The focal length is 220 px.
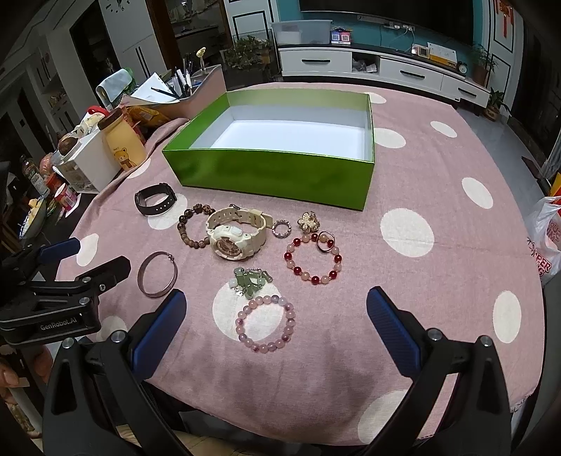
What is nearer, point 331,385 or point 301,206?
point 331,385

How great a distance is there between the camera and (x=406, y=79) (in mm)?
1256

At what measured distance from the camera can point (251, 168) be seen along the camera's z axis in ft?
0.802

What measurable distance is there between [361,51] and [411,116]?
1.468 metres

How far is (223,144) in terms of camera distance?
1.203 ft

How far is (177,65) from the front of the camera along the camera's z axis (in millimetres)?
1888

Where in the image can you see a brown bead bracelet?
(193, 228)

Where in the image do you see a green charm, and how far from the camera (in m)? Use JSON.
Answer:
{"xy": [249, 281], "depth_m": 0.208}

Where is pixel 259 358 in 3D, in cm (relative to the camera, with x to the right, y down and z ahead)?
(-1.6, 11.9, 17.1)

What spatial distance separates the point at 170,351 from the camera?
0.588 ft

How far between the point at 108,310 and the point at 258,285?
0.719ft

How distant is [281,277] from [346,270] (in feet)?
0.220

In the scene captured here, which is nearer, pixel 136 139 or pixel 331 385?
pixel 331 385

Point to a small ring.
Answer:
(281,229)

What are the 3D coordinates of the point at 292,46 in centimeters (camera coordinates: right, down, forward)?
(11.9, -147.7, 129.8)

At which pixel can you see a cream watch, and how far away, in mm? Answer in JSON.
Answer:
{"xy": [235, 233], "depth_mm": 207}

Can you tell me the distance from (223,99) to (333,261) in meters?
0.362

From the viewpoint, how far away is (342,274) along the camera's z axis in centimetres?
20.7

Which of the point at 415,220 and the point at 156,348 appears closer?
the point at 156,348

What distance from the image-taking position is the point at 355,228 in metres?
0.235

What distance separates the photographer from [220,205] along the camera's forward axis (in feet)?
0.929

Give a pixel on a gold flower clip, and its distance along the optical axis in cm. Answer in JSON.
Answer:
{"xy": [309, 221], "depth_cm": 23.4}

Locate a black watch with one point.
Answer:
[154, 199]
